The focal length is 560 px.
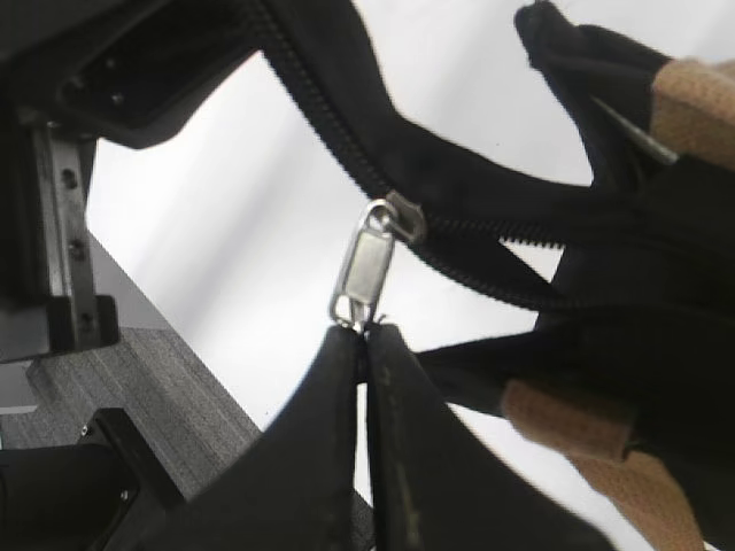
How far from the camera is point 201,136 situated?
0.46 meters

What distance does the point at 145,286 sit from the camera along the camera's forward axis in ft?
1.59

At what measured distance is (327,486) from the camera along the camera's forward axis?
0.07 metres

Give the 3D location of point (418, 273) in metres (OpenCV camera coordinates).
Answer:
(0.029, 0.011, 0.334)

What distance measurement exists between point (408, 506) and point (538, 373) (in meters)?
0.08

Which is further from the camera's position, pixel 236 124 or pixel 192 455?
pixel 192 455

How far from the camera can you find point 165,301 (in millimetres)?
467

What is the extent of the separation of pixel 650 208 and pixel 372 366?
0.248 feet

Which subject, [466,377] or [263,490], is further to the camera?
[466,377]

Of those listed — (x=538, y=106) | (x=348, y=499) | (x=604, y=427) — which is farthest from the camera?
(x=538, y=106)

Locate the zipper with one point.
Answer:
(334, 127)

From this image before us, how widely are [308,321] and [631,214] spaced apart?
27.5 centimetres

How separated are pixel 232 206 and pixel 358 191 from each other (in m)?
0.12

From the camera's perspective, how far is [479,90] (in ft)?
1.07

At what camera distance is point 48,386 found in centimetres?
180.3

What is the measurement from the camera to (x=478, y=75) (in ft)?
1.07

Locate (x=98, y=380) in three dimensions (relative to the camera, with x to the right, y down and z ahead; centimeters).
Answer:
(-78.9, 36.5, 164.8)

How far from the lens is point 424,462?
72 millimetres
